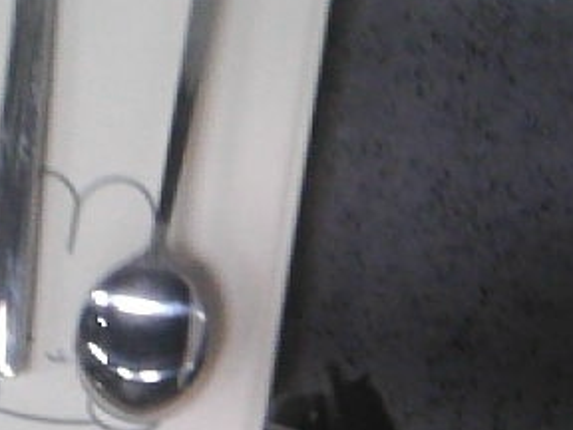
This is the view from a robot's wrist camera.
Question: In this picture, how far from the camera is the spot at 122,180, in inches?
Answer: Roughly 11.0 inches

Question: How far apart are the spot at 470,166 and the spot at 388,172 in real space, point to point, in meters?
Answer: Roughly 0.023 meters

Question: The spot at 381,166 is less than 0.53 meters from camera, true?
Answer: Yes

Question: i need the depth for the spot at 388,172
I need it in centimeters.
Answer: Roughly 27.8 centimeters

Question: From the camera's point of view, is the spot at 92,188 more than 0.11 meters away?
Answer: Yes

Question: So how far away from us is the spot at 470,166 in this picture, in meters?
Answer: Roughly 0.278 meters

